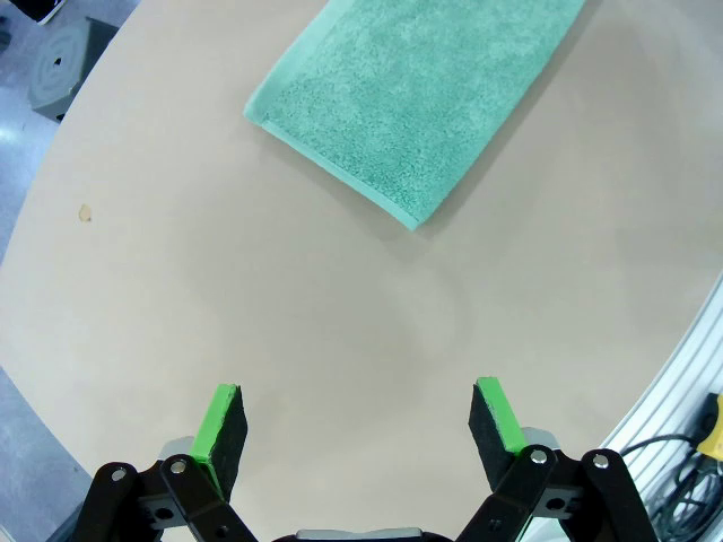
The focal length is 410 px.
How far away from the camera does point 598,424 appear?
0.287m

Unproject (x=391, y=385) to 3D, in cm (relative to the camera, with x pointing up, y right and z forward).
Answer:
(-8.3, 2.4, 30.5)

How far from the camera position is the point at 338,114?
0.292m

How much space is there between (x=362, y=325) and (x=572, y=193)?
18.8 centimetres

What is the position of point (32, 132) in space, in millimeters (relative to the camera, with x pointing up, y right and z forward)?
(529, -1200, 1083)

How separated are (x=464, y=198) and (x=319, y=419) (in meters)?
0.205

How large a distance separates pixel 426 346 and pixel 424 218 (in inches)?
3.70

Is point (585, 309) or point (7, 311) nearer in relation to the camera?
point (585, 309)

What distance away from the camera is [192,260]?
0.316 metres

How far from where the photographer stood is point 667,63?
0.251 metres

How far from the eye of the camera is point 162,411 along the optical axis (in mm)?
334

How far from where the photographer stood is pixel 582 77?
0.265 meters

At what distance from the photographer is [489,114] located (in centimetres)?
27.7

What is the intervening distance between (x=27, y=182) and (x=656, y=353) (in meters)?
1.719

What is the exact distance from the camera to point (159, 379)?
1.086ft

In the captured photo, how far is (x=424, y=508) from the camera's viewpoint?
311 millimetres

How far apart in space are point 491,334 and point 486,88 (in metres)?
0.185

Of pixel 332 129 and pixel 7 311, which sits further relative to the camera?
pixel 7 311

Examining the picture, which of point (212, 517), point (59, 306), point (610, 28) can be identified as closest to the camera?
point (212, 517)

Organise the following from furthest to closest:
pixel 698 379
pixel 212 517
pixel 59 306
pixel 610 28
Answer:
pixel 698 379, pixel 59 306, pixel 610 28, pixel 212 517

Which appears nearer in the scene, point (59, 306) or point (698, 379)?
point (59, 306)

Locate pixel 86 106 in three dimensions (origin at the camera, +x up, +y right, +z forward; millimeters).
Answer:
(171, -274, 319)

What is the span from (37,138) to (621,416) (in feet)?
5.601
